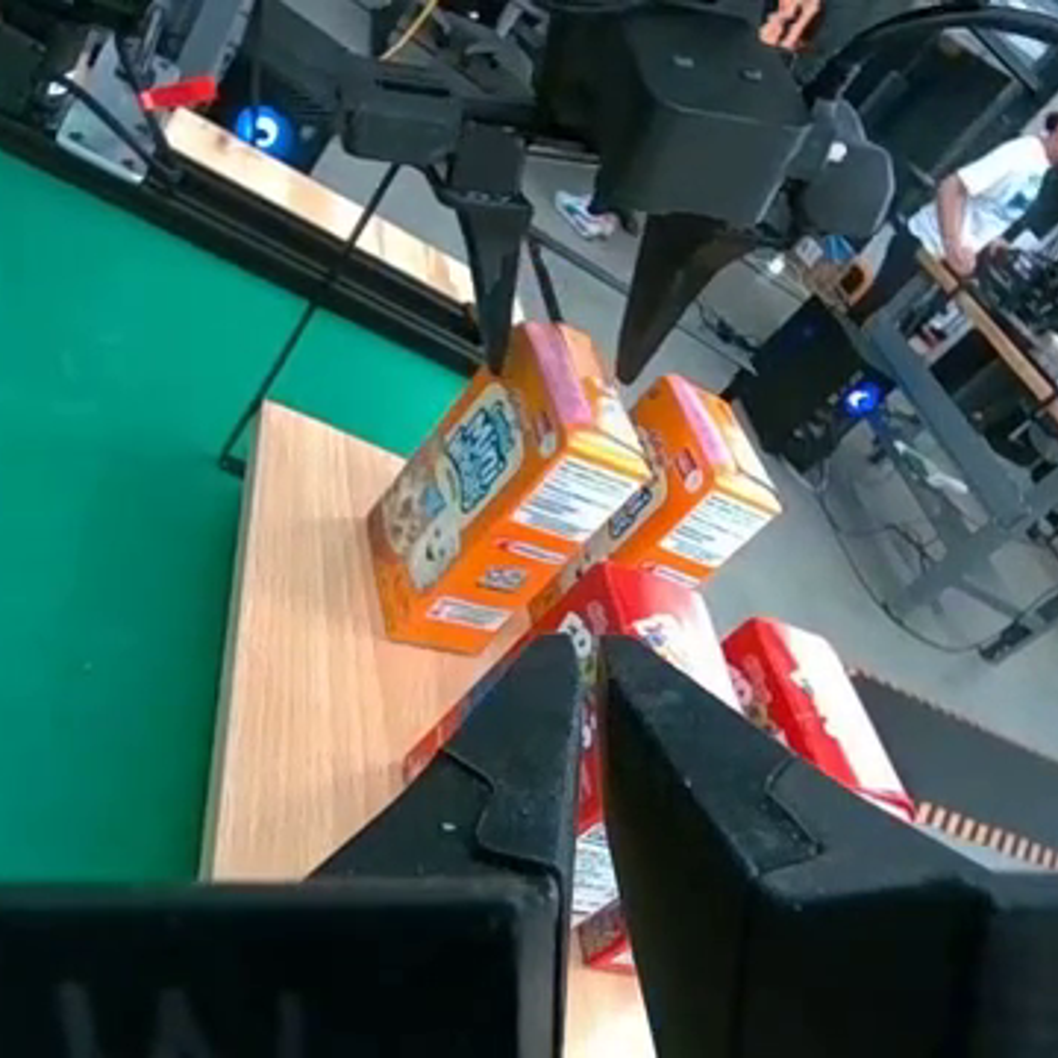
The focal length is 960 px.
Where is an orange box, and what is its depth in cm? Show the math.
Location: (524, 471)
Endpoints: (383, 610), (607, 377)
Apparent span = sqrt((607 - 383)**2 + (610 - 377)**2) = 323 px
Actual span ~ 13.2 cm
Distance = focal length * actual span / apparent span = 960 * 13.2 / 323 = 39.2 cm
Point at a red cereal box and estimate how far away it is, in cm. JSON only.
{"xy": [797, 700], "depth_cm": 30.3}
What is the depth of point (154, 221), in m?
0.573
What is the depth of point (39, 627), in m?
0.349
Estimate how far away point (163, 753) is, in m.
0.344
